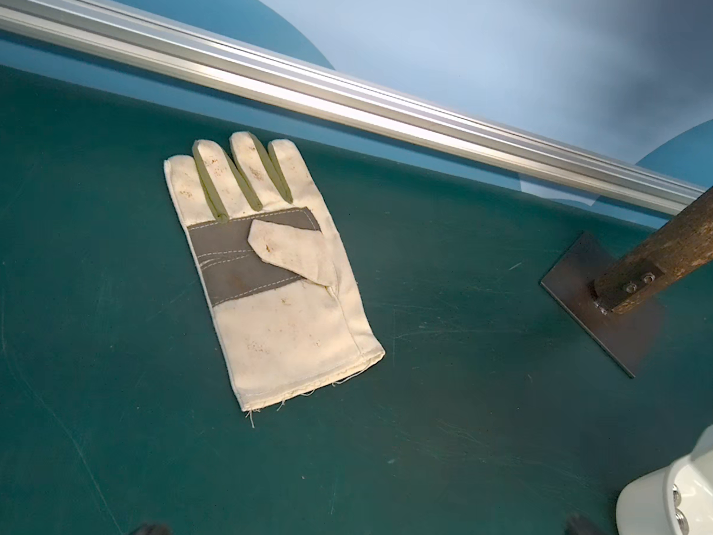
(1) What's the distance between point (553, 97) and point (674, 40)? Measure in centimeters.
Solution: 10.8
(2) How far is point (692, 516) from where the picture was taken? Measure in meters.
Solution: 0.343
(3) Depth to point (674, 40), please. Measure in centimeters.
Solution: 38.3
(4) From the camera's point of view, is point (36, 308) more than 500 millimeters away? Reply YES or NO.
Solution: NO
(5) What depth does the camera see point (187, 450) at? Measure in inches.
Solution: 10.3
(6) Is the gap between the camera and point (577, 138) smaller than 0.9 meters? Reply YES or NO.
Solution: YES
